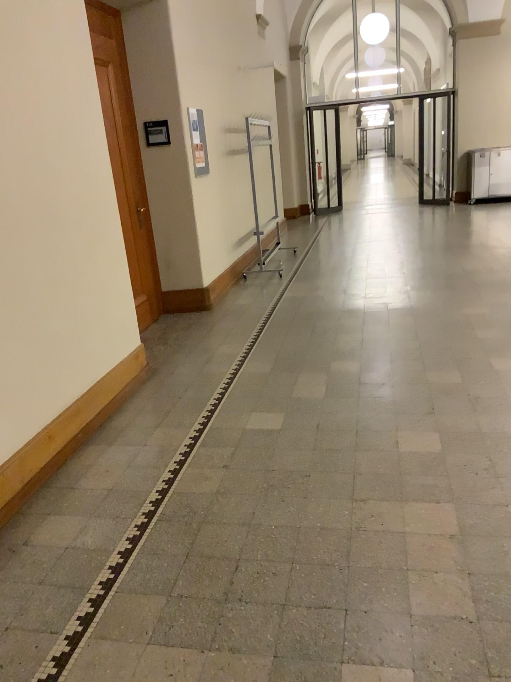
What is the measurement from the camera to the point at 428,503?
89.6 inches

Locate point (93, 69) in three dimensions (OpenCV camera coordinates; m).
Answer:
(-0.96, -1.57, 3.37)

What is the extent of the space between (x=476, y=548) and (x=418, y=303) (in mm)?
3129

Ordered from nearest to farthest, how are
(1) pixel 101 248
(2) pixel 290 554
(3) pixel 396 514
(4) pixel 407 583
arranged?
1. (4) pixel 407 583
2. (2) pixel 290 554
3. (3) pixel 396 514
4. (1) pixel 101 248

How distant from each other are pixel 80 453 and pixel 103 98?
227 cm

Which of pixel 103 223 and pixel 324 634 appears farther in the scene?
pixel 103 223

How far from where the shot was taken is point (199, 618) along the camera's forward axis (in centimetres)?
184

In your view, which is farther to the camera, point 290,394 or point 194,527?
point 290,394

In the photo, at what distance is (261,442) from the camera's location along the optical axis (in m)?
2.91

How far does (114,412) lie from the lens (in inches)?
133

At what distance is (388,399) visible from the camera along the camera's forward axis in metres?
3.22

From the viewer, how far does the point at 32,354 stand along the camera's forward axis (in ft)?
8.90

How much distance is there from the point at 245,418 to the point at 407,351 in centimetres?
135

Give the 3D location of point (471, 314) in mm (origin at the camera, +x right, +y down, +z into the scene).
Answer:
(1723, -152, 4508)

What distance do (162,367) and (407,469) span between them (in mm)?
2049

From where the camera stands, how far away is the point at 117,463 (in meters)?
2.82

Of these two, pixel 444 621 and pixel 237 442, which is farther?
pixel 237 442

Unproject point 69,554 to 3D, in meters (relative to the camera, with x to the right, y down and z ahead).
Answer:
(-0.71, 0.85, 2.19)

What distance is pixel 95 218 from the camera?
3.36 meters

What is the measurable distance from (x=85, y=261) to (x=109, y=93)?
1.42 meters

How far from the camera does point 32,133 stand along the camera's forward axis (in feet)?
9.00

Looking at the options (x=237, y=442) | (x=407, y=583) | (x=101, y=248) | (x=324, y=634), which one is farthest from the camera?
(x=101, y=248)

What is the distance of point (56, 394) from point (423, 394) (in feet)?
6.59
